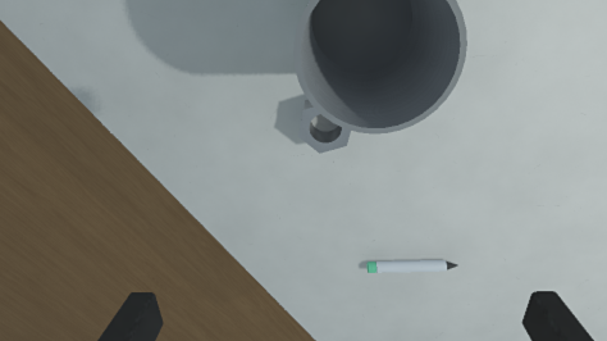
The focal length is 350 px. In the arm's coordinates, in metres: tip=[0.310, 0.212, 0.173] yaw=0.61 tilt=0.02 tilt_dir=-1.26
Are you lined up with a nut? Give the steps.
Nut: at (320, 136)
Going straight down, the gripper lands at: (335, 88)
Offset right in the picture ≈ -0.012 m
Offset up in the picture ≈ -0.036 m
Picture right, in the arm's axes = (cos(yaw), sin(yaw)) = (cos(0.61), sin(0.61)) = (0.820, 0.573)
Picture up, in the arm's axes = (-sin(yaw), cos(yaw)) = (-0.573, 0.820)
Move = offset right × picture right + offset up × picture up = -0.012 × (0.820, 0.573) + (-0.036) × (-0.573, 0.820) = (0.011, -0.036) m
Target = tip + move = (0.310, 0.212) + (0.011, -0.036) = (0.321, 0.176) m
Distance to move = √(0.011² + (-0.036)²) = 0.038 m
Lined up (within 0.02 m)? 0.038 ≥ 0.02, so no
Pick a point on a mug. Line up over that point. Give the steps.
Mug: at (382, 33)
Going straight down, the gripper lands at: (335, 88)
Offset right in the picture ≈ 0.033 m
Offset up in the picture ≈ 0.043 m
Picture right, in the arm's axes = (cos(yaw), sin(yaw)) = (cos(0.61), sin(0.61)) = (0.820, 0.573)
Picture up, in the arm's axes = (-sin(yaw), cos(yaw)) = (-0.573, 0.820)
Move = offset right × picture right + offset up × picture up = 0.033 × (0.820, 0.573) + 0.043 × (-0.573, 0.820) = (0.002, 0.054) m
Target = tip + move = (0.310, 0.212) + (0.002, 0.054) = (0.312, 0.266) m
Distance to move = √(0.002² + 0.054²) = 0.054 m
Lined up before the move (within 0.02 m)? 0.054 ≥ 0.02, so no
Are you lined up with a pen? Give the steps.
Pen: at (410, 266)
Going straight down, the gripper lands at: (335, 88)
Offset right in the picture ≈ 0.074 m
Offset up in the picture ≈ -0.177 m
Picture right, in the arm's axes = (cos(yaw), sin(yaw)) = (cos(0.61), sin(0.61)) = (0.820, 0.573)
Picture up, in the arm's axes = (-sin(yaw), cos(yaw)) = (-0.573, 0.820)
Move = offset right × picture right + offset up × picture up = 0.074 × (0.820, 0.573) + (-0.177) × (-0.573, 0.820) = (0.162, -0.103) m
Target = tip + move = (0.310, 0.212) + (0.162, -0.103) = (0.472, 0.109) m
Distance to move = √(0.162² + (-0.103)²) = 0.192 m
Lined up (within 0.02 m)? 0.192 ≥ 0.02, so no
